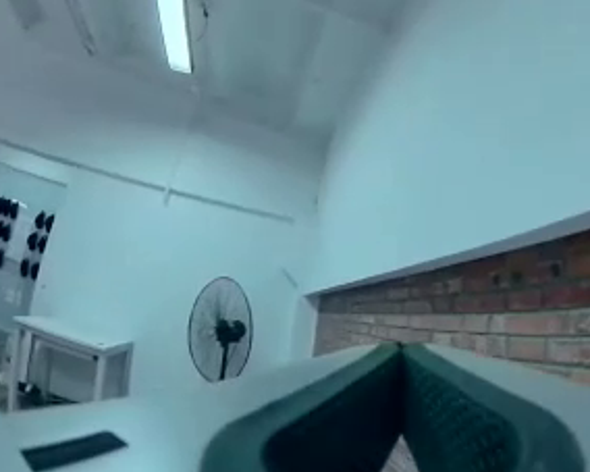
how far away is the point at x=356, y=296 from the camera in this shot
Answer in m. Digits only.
1.830

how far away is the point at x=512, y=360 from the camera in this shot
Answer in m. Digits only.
0.593

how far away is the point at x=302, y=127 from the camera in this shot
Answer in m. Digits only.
3.257

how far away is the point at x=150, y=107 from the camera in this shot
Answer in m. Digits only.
3.075

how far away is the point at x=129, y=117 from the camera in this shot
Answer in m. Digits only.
3.032

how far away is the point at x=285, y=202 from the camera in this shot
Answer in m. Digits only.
3.092

